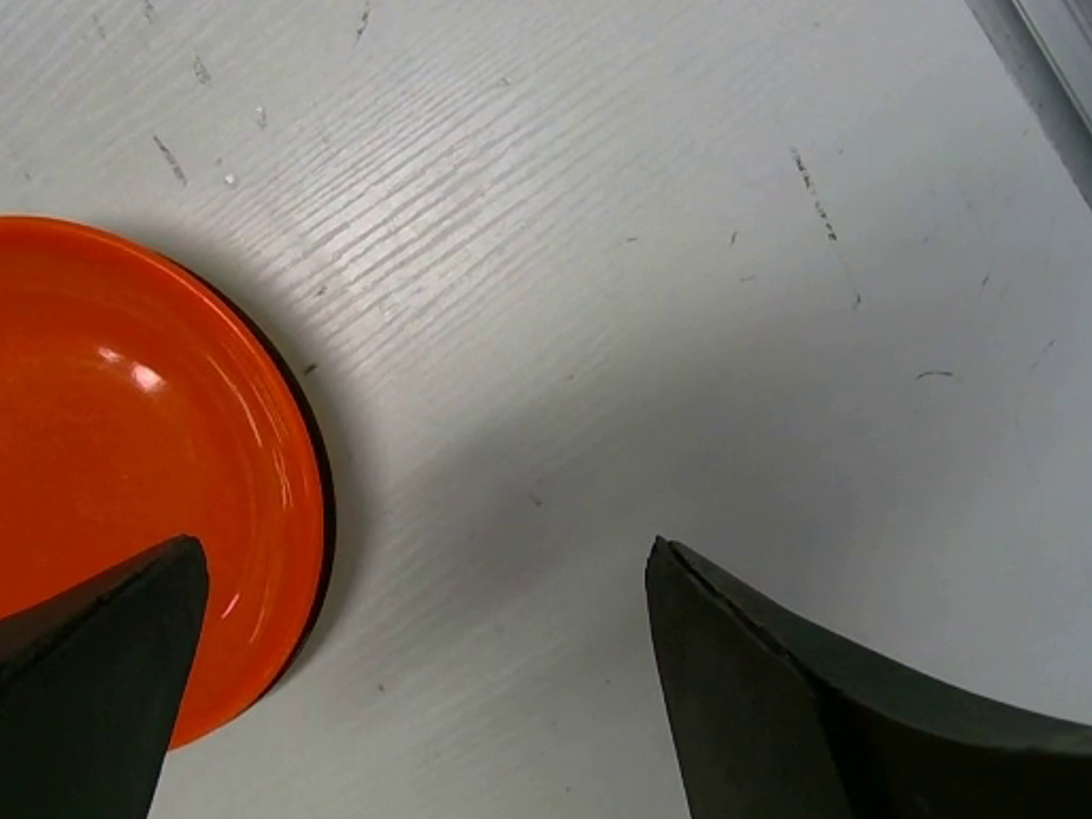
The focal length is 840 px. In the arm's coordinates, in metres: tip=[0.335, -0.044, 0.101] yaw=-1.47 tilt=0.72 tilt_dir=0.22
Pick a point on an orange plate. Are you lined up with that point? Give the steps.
Orange plate: pixel (22, 400)
Spot straight below the gripper: (472, 471)
Error right in the image ≈ -0.124 m
Error up in the image ≈ 0.020 m
Image right, in the arm's axes = (cos(yaw), sin(yaw)) = (cos(-1.47), sin(-1.47)) = (0.101, -0.995)
Image up, in the arm's axes = (-sin(yaw), cos(yaw)) = (0.995, 0.101)
Move = error right × image right + error up × image up = -0.124 × (0.101, -0.995) + 0.020 × (0.995, 0.101) = (0.007, 0.125) m
Target = tip + move = (0.335, -0.044) + (0.007, 0.125) = (0.342, 0.081) m
Length of the move = √(0.007² + 0.125²) = 0.125 m
Lined up (within 0.02 m)? 0.125 ≥ 0.02, so no
